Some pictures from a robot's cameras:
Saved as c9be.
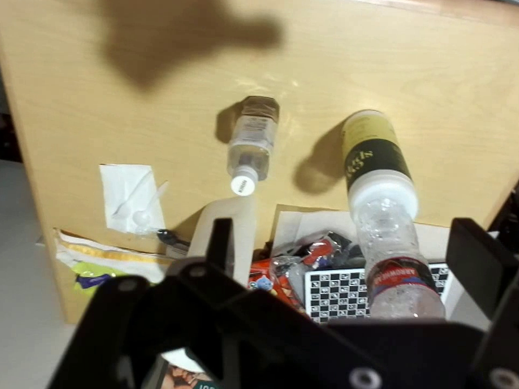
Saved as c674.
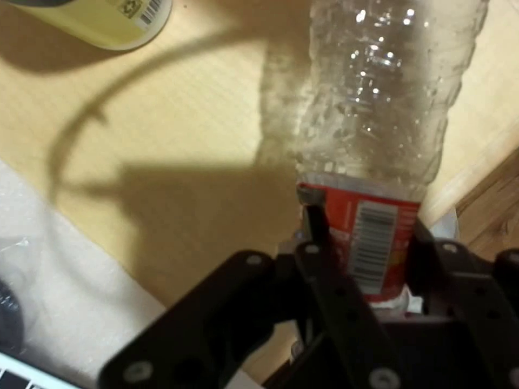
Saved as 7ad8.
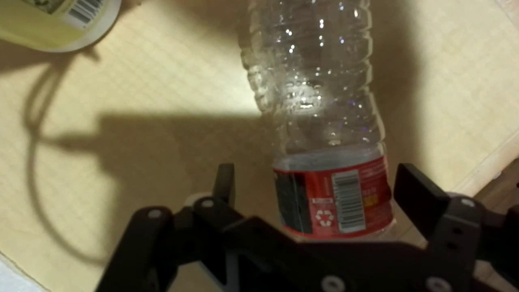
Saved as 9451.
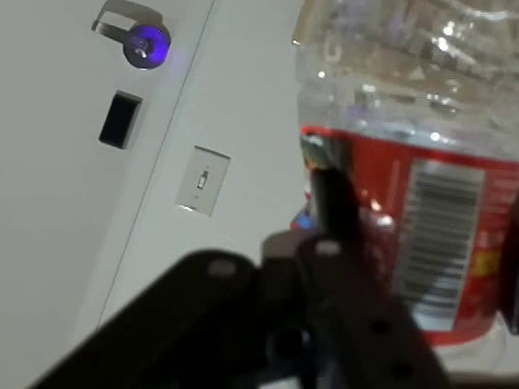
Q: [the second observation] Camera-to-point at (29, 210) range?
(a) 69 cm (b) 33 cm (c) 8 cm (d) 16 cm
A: (b) 33 cm
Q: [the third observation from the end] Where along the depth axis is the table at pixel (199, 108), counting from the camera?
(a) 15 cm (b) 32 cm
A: (b) 32 cm
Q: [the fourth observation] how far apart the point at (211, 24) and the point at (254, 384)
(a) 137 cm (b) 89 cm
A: (a) 137 cm
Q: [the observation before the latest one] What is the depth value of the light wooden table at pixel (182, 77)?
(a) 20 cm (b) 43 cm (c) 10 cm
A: (a) 20 cm
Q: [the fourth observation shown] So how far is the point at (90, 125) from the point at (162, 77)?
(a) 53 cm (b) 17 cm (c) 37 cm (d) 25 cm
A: (b) 17 cm
